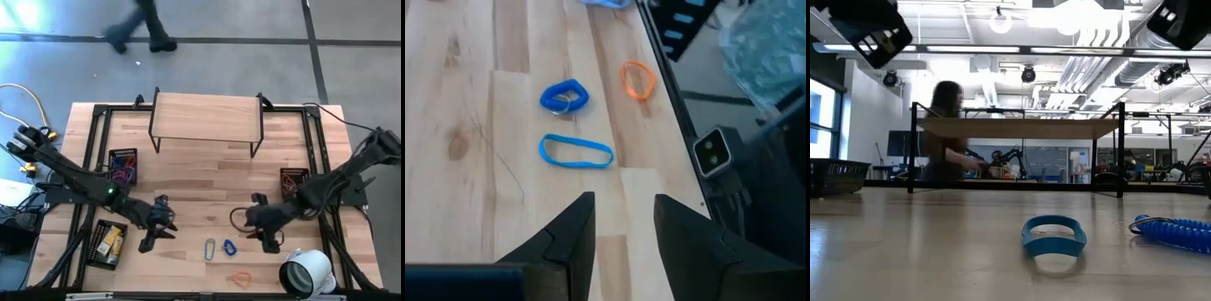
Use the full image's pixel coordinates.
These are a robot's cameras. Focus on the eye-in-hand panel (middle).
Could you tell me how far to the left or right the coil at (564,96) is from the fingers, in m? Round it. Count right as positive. -0.05
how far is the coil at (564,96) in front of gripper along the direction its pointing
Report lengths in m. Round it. 0.23
